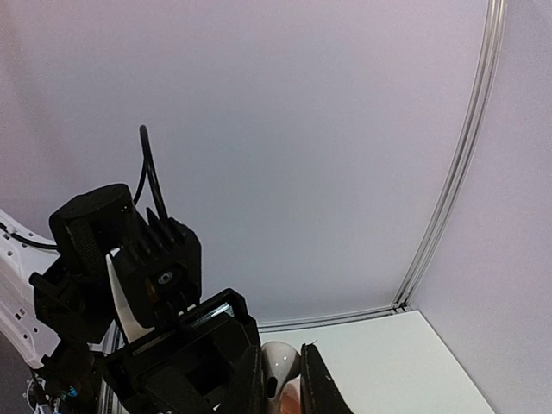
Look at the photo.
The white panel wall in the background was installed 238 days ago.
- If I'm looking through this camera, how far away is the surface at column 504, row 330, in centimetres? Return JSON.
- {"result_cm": 44.5}
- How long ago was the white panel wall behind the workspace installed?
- 238 days ago
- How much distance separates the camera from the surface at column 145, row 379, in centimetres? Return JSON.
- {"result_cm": 12.2}
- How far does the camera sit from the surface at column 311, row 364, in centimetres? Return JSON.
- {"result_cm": 7.7}
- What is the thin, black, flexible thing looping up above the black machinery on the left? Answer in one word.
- Cable
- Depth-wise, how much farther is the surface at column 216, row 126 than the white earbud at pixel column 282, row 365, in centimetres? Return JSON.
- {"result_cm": 35.8}
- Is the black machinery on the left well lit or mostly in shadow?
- Mostly dark, in shadow
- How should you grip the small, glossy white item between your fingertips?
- Gently, without squeezing hard
